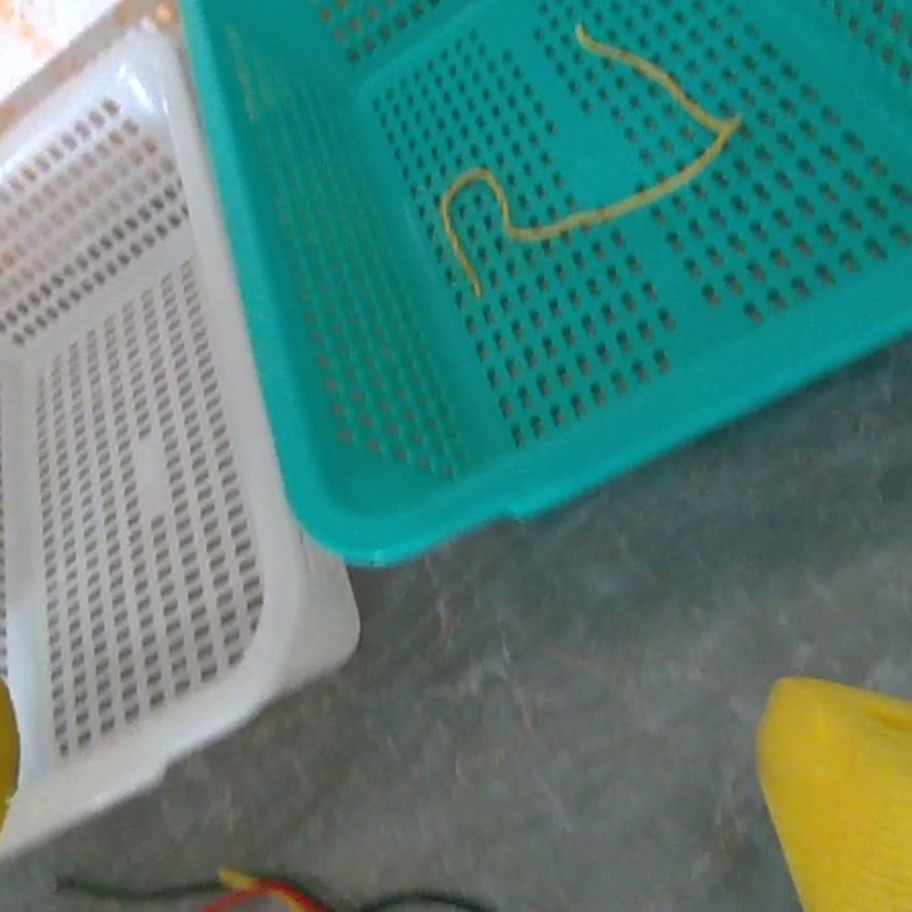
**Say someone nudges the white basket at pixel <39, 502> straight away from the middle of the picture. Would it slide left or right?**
left

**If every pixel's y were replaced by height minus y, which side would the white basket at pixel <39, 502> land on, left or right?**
left

